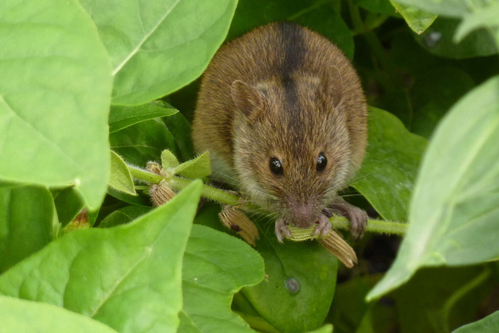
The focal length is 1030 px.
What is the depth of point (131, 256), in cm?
21.1
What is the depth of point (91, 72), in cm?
19.8
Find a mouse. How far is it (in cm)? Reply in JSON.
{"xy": [284, 124], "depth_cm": 31.1}
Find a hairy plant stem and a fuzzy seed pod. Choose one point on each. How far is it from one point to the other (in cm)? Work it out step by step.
Hairy plant stem: pixel (236, 200), depth ~ 27.9 cm
Fuzzy seed pod: pixel (239, 223), depth ~ 27.8 cm
Difference in the image plane ~ 0.6 cm
Depth difference = 27.9 - 27.8 = 0.1 cm
Straight-line distance = sqrt(difference in the image plane**2 + depth difference**2) = sqrt(0.6**2 + 0.1**2) = 0.6 cm
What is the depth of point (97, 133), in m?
0.192
